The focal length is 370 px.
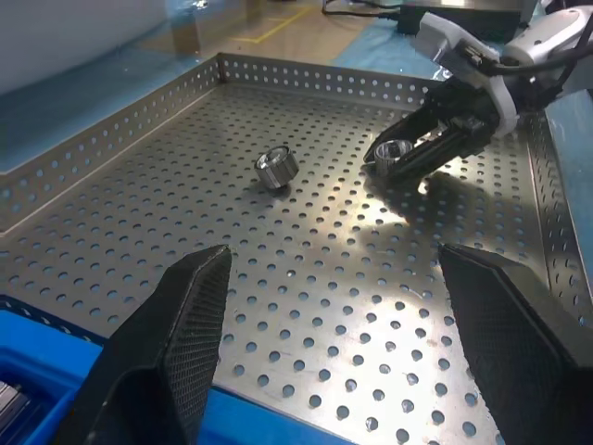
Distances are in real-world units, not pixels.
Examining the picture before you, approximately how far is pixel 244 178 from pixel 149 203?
87 millimetres

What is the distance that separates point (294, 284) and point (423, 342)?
88 mm

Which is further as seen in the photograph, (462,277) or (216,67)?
(216,67)

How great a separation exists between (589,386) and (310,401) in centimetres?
15.0

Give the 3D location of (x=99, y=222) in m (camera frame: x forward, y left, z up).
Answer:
(0.301, 0.165, 0.003)

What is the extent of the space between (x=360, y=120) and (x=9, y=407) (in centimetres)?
39.5

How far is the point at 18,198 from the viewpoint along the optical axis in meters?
0.299

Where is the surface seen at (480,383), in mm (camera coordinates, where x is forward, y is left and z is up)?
(80, -41, -35)

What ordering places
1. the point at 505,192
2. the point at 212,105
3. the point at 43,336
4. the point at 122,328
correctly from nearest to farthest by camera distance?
the point at 122,328 → the point at 43,336 → the point at 505,192 → the point at 212,105

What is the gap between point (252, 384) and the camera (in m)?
0.193

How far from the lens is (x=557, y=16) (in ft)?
0.917

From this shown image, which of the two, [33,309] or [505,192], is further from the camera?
[505,192]

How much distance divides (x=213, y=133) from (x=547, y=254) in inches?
13.24

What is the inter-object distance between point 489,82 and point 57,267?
350 millimetres

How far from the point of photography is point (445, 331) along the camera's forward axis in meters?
0.211

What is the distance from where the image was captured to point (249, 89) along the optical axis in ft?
1.647

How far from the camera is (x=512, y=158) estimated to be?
0.354 meters

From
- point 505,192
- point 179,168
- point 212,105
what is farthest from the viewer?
point 212,105

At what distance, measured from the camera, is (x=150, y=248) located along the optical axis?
0.277m

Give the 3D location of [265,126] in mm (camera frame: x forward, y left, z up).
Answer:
(420, 37, 114)

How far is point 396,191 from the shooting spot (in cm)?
32.0

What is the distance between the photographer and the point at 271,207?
0.311 m

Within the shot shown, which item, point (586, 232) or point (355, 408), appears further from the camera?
point (586, 232)
